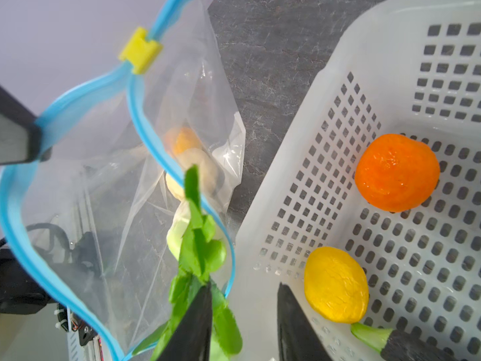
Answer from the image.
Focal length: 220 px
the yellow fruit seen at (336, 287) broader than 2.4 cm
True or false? true
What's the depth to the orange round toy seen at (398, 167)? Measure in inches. 6.8 in
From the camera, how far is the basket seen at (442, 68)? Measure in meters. 0.169 m
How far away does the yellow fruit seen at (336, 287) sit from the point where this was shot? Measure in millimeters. 169 mm
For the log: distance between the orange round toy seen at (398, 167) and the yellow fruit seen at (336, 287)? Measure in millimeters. 98 mm
